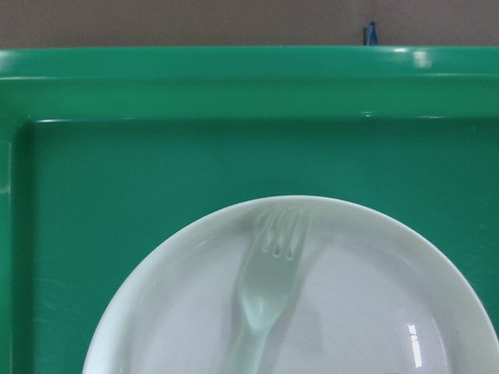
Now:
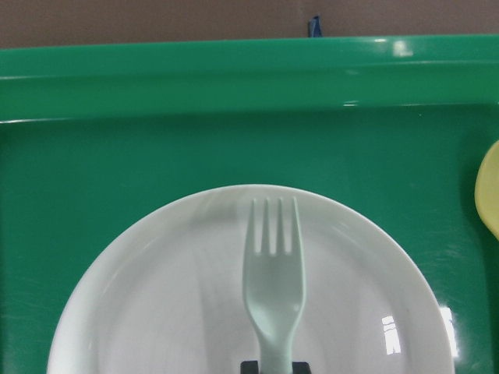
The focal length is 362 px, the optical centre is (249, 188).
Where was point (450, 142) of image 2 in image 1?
out of view
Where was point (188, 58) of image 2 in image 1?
[246, 61]
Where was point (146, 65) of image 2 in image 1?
[202, 67]
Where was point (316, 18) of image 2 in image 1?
[373, 24]
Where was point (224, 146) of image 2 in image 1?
[271, 152]
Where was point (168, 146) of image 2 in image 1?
[213, 150]
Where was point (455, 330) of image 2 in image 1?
out of view
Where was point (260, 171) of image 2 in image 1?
[308, 181]
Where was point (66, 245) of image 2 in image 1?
[104, 248]
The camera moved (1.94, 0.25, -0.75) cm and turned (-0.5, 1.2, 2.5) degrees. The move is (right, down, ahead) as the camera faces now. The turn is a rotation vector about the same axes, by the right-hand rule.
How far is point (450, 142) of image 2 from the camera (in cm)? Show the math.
Same point in image 1: out of view, so can't triangulate
Depth by eye ≈ 19.5 cm
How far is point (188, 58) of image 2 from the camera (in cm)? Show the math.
Same point in image 1: (246, 61)
Lens distortion: small
With the camera's turn undone = (246, 61) rotated by (0.5, -1.2, -2.5) degrees = (233, 58)
Shift in x = 233 - 188 = 45 px
Pixels from centre = 233 - 249 = -16 px
Depth = (focal length × move right - pixels from centre × move ahead) / shift = (362 × 1.94 - (-16) × (-0.75)) / 45 = (702.28 - 12) / 45 = 690.28 / 45 = 15.3 cm
